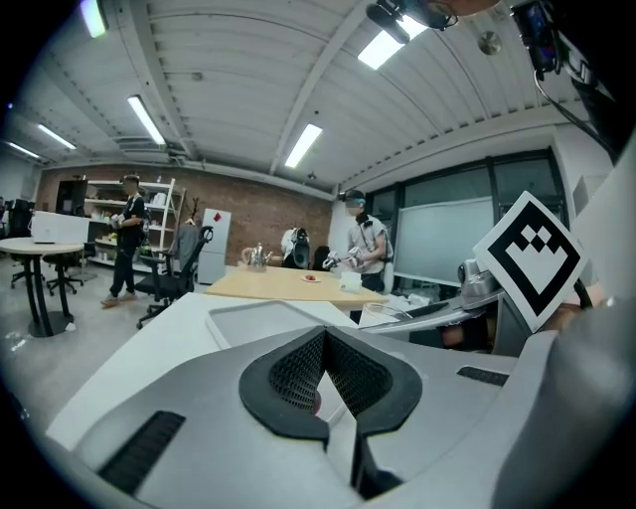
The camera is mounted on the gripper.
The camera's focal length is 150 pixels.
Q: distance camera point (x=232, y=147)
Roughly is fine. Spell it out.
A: Two hundred forty-five centimetres
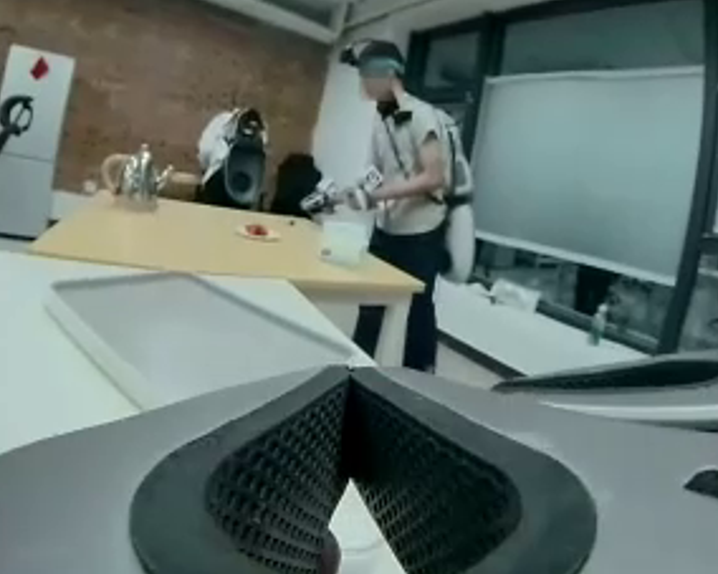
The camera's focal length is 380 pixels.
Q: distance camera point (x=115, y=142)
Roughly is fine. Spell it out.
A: Two hundred ninety-nine centimetres
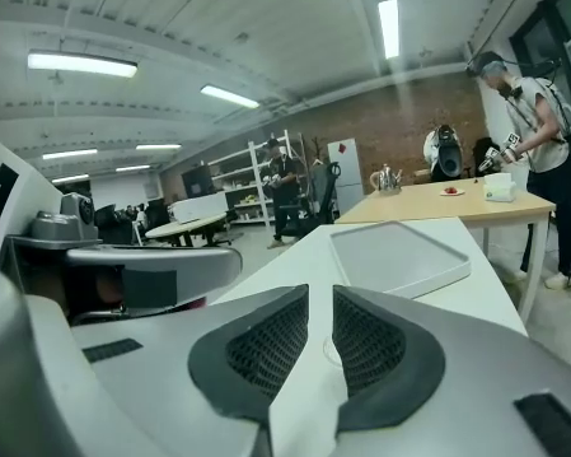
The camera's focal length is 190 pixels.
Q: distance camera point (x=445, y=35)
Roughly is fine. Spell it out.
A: One hundred thirty-three centimetres
